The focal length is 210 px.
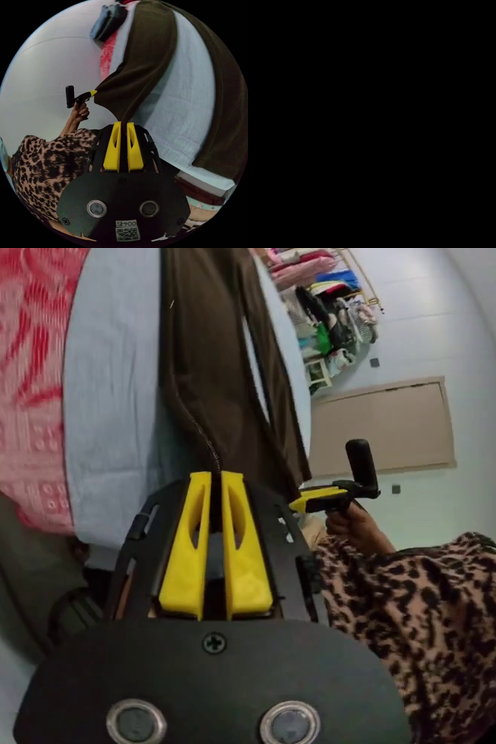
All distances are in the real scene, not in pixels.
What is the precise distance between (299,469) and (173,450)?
0.538 m

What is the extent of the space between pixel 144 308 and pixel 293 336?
96.9 cm

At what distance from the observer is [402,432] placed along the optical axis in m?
2.226

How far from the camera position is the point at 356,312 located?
1.546 metres

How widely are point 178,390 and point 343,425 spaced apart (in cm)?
277.0

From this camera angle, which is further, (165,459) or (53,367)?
(165,459)

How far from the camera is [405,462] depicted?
2.320 m

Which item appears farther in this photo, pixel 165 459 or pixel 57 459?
pixel 165 459

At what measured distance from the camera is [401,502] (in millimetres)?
2555

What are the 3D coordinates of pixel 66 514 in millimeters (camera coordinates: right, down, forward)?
(-174, 22, 156)

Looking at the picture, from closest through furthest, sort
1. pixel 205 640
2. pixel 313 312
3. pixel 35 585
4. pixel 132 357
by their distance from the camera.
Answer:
pixel 205 640
pixel 132 357
pixel 35 585
pixel 313 312

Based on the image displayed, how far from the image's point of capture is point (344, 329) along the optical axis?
1.662m

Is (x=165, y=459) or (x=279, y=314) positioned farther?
(x=279, y=314)

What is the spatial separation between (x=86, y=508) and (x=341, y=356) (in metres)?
2.579

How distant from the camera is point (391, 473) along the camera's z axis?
2.508m

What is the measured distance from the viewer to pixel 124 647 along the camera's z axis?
43 mm

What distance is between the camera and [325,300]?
4.974 ft

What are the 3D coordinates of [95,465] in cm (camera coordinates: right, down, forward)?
(-15.7, -3.0, 18.1)

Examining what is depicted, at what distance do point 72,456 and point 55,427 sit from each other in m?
0.036

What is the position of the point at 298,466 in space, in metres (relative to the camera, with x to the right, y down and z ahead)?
(0.177, -0.097, 0.724)

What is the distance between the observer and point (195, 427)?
10.85 inches

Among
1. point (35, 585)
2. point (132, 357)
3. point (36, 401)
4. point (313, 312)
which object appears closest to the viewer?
point (36, 401)

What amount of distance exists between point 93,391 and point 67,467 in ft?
0.294
